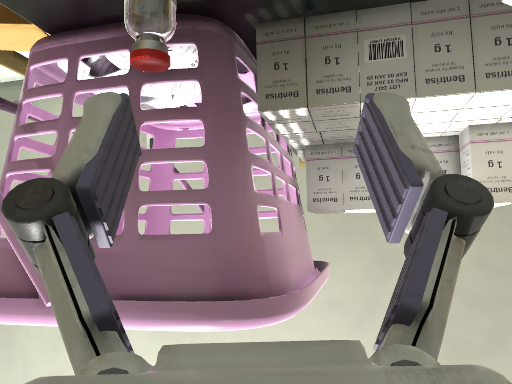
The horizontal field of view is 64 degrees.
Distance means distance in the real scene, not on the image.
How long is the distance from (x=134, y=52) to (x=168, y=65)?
0.065ft

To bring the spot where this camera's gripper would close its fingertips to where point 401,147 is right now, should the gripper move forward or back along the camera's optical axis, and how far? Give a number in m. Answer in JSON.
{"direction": "back", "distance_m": 0.023}

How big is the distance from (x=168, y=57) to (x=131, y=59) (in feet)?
0.066

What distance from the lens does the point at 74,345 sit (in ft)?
0.257

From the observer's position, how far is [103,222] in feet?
0.357

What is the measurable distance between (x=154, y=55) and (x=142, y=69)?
0.063 ft

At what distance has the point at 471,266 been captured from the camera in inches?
45.47

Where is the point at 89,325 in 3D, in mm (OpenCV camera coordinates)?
(-31, 25, 77)

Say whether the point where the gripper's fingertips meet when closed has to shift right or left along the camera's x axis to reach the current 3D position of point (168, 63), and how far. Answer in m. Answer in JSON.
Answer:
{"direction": "left", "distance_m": 0.047}

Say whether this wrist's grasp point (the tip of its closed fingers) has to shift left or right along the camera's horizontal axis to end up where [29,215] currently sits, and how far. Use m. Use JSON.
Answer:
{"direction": "left", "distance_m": 0.048}

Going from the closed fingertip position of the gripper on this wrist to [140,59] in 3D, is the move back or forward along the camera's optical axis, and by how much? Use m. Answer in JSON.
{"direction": "forward", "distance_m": 0.091}

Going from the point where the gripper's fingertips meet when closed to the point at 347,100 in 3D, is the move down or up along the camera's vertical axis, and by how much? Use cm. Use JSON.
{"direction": "up", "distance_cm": 4.6}

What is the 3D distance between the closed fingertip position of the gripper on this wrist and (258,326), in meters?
0.135

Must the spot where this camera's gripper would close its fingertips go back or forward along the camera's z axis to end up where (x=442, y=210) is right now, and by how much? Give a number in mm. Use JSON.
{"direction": "back", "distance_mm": 39}

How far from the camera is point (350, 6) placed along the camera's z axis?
0.945 ft

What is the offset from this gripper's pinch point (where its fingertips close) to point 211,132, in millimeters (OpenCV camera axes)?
(-26, -20, 130)

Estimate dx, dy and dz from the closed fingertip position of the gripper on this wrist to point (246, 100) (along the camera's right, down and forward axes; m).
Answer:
(-0.009, -0.089, 0.346)

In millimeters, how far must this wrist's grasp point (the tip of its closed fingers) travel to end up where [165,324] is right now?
137

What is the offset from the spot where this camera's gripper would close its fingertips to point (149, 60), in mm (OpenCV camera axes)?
(-57, -55, 93)

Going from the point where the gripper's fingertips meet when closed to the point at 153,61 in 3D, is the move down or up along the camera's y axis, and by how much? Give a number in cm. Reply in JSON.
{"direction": "up", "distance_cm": 5.5}
